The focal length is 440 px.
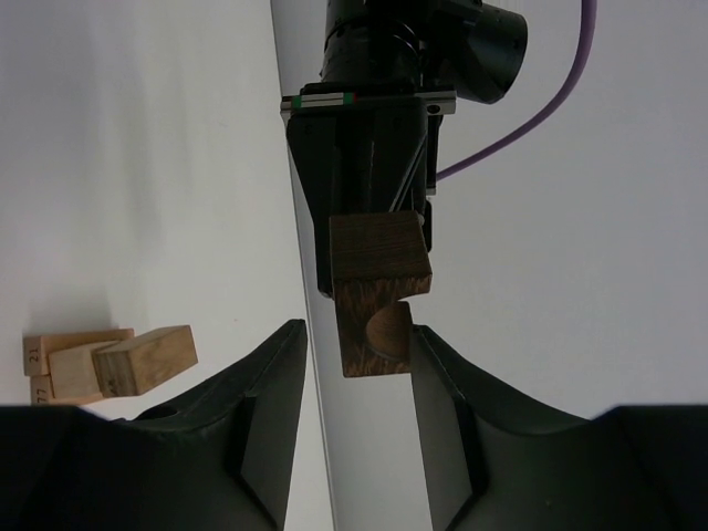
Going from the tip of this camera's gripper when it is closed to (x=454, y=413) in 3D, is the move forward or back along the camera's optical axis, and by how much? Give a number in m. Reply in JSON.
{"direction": "back", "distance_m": 0.072}

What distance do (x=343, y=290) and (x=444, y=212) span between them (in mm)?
610

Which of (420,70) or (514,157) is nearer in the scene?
(420,70)

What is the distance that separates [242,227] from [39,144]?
256mm

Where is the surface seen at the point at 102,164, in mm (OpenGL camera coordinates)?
(-207, 85, -344)

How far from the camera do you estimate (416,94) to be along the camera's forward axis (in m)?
0.195

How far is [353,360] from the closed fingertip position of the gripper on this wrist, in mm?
17

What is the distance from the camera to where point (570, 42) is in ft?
2.149

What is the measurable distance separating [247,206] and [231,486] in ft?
1.712

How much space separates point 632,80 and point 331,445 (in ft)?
2.483

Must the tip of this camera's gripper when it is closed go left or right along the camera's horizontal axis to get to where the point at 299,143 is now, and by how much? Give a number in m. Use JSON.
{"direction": "left", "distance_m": 0.024}

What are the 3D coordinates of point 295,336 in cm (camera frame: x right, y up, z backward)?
(-1.9, -1.9, -12.8)

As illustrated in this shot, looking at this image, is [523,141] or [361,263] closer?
[361,263]

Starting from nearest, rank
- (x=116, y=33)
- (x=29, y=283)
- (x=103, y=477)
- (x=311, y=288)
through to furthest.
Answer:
1. (x=103, y=477)
2. (x=29, y=283)
3. (x=116, y=33)
4. (x=311, y=288)

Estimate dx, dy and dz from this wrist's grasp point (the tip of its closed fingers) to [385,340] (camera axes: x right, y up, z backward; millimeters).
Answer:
(12, -4, -15)

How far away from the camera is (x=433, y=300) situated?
724 millimetres

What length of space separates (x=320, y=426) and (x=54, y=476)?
0.706 metres

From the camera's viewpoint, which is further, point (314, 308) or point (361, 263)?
point (314, 308)

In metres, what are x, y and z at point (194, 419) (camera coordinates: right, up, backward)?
(-0.027, -0.024, -0.069)

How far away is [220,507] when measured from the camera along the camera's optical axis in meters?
0.063

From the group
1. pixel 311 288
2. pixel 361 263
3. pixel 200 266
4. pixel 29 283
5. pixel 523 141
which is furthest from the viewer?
pixel 311 288

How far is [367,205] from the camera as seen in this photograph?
176 millimetres

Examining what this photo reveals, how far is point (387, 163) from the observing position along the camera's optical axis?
0.179 meters

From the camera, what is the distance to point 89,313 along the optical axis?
0.317 meters

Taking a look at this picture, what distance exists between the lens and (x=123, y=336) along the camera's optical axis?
327 millimetres

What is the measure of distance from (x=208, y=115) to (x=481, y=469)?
517 millimetres

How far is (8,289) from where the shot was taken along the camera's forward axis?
0.265m
